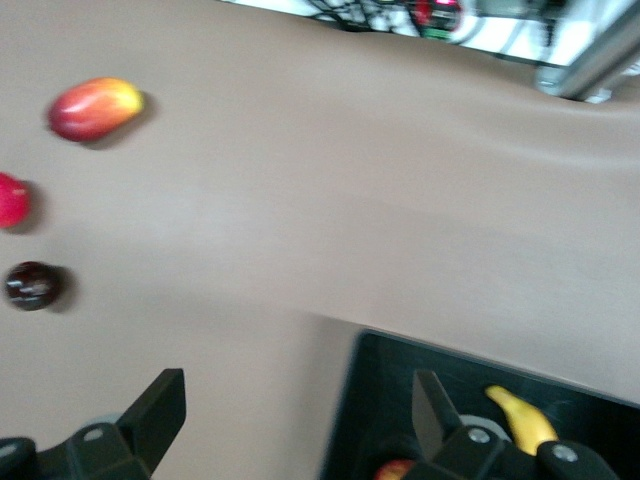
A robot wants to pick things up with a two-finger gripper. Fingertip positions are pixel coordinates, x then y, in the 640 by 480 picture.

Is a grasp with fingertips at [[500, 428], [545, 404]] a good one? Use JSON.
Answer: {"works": true}

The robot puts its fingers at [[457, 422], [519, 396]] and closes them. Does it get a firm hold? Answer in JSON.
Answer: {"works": false, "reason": "slips"}

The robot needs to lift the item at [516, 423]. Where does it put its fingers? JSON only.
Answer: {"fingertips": [[492, 416], [553, 415]]}

